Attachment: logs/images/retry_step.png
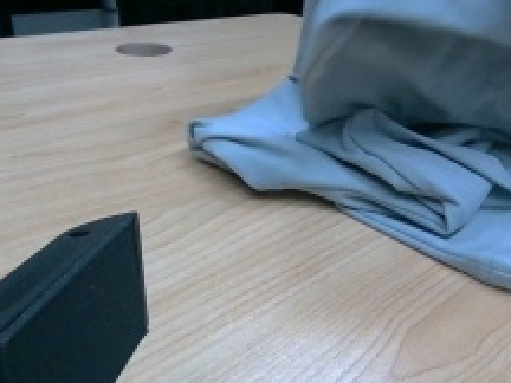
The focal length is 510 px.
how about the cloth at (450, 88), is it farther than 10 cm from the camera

Yep

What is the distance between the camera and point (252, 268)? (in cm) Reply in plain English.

The distance from the camera to point (252, 268) comes out to 20.7 cm.

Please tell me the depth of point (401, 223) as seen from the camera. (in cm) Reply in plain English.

From the viewpoint of this photo, point (401, 223) is 23.4 cm away.

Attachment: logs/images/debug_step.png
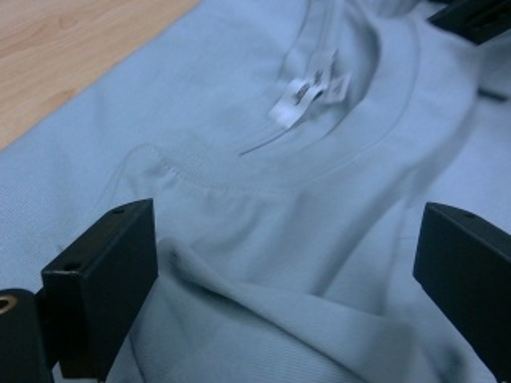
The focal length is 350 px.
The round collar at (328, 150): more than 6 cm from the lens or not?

Yep

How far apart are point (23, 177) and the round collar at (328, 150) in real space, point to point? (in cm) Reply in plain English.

Between point (23, 177) and the round collar at (328, 150), the distance is 12.3 cm.

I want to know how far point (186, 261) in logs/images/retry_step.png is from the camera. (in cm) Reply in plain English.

In camera coordinates, point (186, 261) in logs/images/retry_step.png has a depth of 21.1 cm.

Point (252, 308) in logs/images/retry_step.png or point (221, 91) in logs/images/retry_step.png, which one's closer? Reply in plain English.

Out of point (221, 91) in logs/images/retry_step.png and point (252, 308) in logs/images/retry_step.png, closest to the camera is point (252, 308) in logs/images/retry_step.png.

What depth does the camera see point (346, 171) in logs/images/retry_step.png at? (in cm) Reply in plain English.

The distance from the camera to point (346, 171) in logs/images/retry_step.png comes out to 25.6 cm.

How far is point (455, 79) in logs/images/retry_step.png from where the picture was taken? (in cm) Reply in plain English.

The estimated depth of point (455, 79) in logs/images/retry_step.png from the camera is 26.2 cm.

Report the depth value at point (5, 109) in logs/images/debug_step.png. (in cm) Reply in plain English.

The camera sees point (5, 109) in logs/images/debug_step.png at a depth of 16.4 cm.

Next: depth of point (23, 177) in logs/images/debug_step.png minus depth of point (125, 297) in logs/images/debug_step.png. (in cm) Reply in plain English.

The depth offset of point (23, 177) in logs/images/debug_step.png relative to point (125, 297) in logs/images/debug_step.png is 6.0 cm.

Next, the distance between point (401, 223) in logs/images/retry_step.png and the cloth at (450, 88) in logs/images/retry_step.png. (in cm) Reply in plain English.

The direct distance between point (401, 223) in logs/images/retry_step.png and the cloth at (450, 88) in logs/images/retry_step.png works out to 8.6 cm.

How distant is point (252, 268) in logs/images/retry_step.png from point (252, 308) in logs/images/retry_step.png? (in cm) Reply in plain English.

In the real scene, point (252, 308) in logs/images/retry_step.png and point (252, 268) in logs/images/retry_step.png are separated by 2.3 cm, point to point.

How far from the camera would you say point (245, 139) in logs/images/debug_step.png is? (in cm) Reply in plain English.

The z-distance from the camera to point (245, 139) in logs/images/debug_step.png is 15.6 cm.

